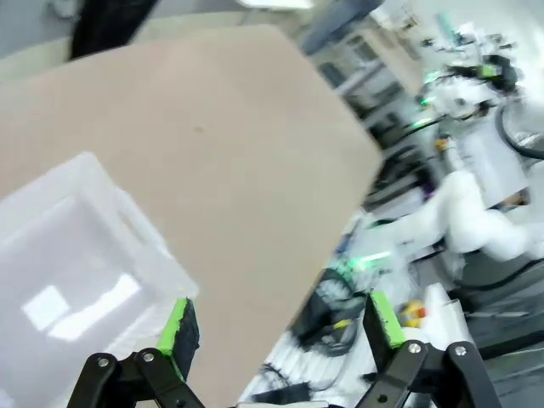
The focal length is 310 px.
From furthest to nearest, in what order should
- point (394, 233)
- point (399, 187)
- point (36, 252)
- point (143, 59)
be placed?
point (399, 187), point (394, 233), point (143, 59), point (36, 252)

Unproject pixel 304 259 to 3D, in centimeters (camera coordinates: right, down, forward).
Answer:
(6.1, 9.5, 56.4)

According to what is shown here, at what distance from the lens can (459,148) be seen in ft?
7.343

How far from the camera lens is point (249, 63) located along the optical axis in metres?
0.705

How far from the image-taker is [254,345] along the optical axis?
0.433 m

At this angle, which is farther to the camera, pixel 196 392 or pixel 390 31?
pixel 390 31

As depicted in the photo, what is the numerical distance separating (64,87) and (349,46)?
3.275 m

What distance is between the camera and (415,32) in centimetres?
342.4

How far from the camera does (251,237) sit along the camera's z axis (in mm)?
509

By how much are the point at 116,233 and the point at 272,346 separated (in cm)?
28.7

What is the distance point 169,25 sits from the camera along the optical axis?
4.960ft

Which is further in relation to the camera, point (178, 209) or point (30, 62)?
point (30, 62)

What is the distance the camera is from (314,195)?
65.0cm

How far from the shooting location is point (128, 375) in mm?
88

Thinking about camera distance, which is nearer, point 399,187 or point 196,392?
point 196,392

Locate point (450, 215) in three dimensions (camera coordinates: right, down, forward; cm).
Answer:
(48.0, 1.9, 72.9)

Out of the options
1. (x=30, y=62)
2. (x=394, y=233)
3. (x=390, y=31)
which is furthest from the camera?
(x=390, y=31)

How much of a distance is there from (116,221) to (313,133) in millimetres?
532

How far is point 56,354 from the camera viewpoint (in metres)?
0.264

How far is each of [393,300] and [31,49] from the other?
2.023 meters

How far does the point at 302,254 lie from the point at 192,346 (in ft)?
1.494

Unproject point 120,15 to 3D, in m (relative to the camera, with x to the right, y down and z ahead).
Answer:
(-0.527, -0.671, 0.833)

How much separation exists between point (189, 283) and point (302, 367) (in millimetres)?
431
